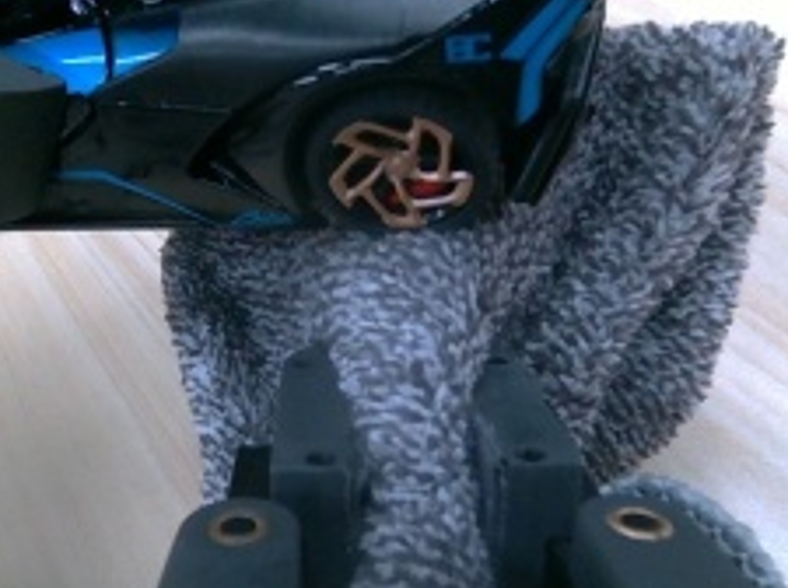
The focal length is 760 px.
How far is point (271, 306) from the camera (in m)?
0.103
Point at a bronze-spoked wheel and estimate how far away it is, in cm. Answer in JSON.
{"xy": [397, 155], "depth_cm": 9.4}
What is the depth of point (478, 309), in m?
0.097
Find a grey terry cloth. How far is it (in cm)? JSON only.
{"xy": [590, 281], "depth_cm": 10.7}
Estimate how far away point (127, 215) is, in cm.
10.0
